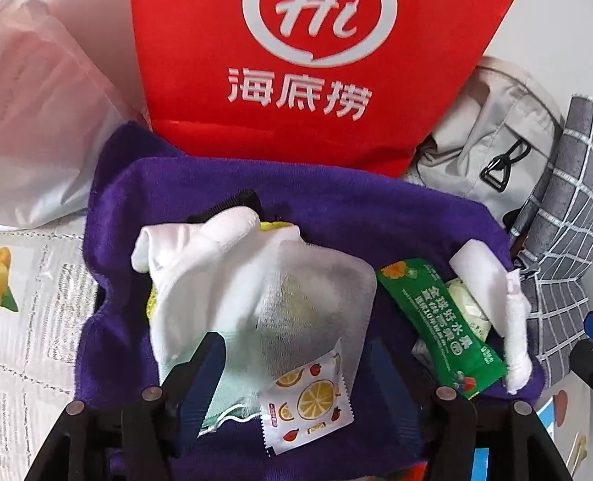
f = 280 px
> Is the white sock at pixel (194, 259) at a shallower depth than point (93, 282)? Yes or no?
Yes
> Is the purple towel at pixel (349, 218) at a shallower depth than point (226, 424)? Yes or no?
No
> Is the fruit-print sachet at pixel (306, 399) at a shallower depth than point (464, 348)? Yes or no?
Yes
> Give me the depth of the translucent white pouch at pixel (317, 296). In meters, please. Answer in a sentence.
The range from the camera to the translucent white pouch at pixel (317, 296) is 0.158 meters.
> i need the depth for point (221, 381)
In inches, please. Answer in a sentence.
The distance between the lens and point (221, 381) is 5.3 inches.
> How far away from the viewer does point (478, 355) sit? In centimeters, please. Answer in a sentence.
From where the picture was taken, point (478, 355) is about 15.7 centimeters away.
